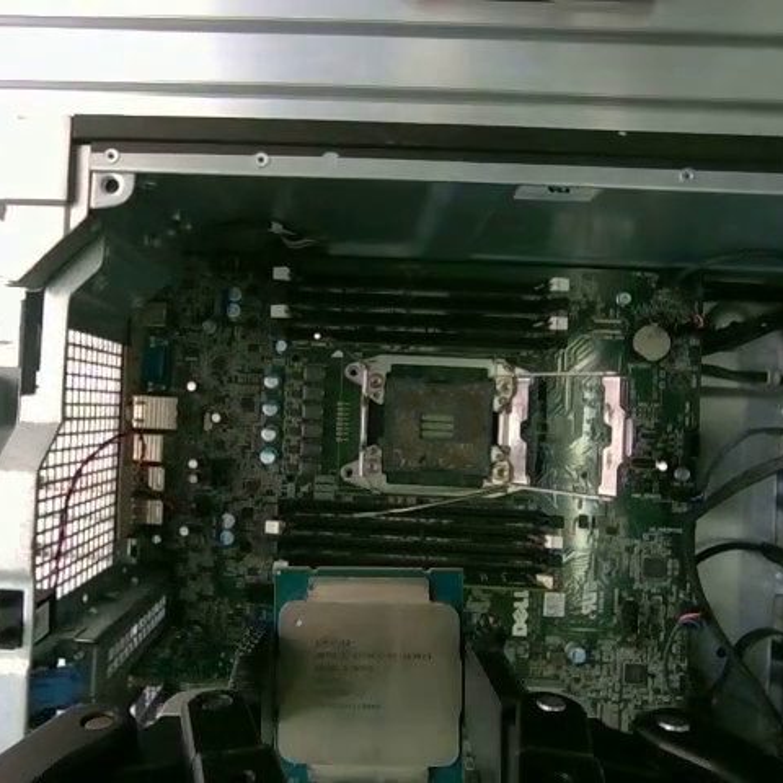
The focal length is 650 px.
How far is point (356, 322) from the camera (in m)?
0.358
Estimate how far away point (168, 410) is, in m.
0.332
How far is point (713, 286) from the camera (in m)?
0.365
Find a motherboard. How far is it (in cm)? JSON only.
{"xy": [483, 420], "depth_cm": 35.2}
